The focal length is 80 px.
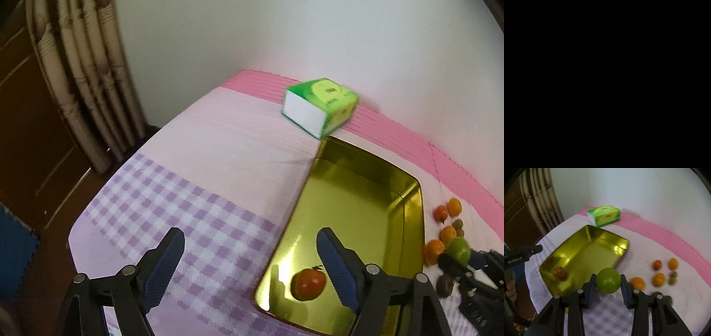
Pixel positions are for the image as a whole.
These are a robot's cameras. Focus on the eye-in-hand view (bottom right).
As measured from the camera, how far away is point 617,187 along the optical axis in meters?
0.317

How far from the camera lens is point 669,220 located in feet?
0.909

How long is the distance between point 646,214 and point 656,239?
0.524 feet

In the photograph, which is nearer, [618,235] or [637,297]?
[637,297]

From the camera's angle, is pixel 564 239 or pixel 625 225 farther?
pixel 625 225

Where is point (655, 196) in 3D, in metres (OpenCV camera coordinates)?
(0.220, -0.274, 0.245)

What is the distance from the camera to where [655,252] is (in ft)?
0.799

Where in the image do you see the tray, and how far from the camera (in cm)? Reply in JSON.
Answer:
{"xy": [594, 240], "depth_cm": 28.5}

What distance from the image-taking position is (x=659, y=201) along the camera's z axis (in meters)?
0.246

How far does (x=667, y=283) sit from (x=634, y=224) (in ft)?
0.945

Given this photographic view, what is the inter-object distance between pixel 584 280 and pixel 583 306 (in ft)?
0.469

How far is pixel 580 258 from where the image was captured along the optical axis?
24.1 centimetres

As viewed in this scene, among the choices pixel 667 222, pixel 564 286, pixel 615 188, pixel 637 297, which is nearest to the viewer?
pixel 637 297

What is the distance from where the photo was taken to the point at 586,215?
430 millimetres

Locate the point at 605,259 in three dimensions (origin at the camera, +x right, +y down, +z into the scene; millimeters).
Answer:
(-8, 12, 235)

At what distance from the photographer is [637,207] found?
0.352 m

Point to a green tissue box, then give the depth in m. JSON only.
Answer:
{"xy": [604, 215], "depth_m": 0.306}

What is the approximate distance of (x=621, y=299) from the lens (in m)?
0.167

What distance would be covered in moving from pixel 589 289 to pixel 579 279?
13.5 cm

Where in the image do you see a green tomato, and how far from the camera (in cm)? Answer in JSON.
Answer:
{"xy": [608, 280], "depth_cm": 9.2}
